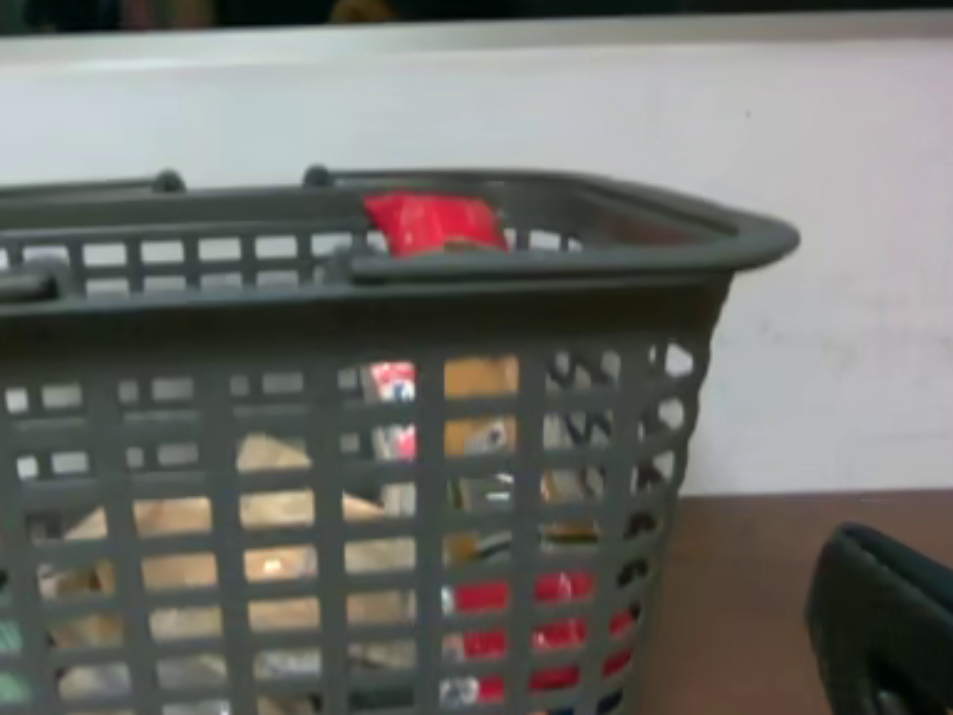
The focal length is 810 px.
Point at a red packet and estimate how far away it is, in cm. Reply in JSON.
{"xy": [435, 224], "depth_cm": 47.7}
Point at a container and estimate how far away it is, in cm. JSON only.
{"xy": [214, 435], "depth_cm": 26.4}
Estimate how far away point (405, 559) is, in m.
0.302
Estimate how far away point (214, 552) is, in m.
0.280
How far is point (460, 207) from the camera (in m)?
0.487
